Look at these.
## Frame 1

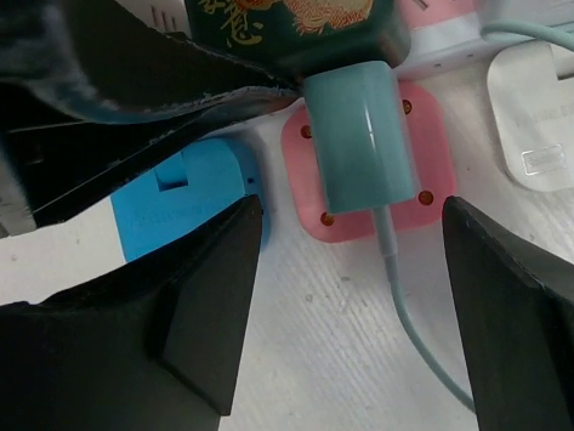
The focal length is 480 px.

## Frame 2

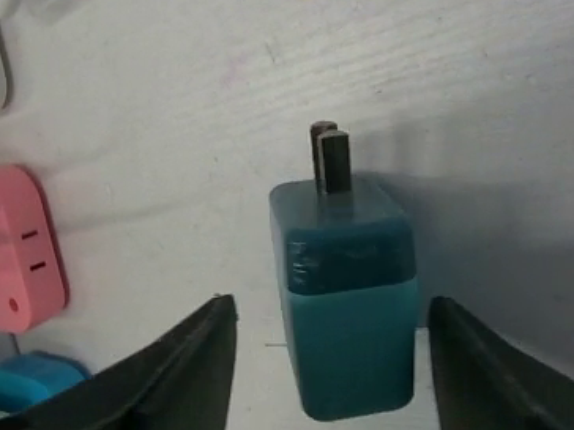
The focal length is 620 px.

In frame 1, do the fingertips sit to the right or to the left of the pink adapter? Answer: left
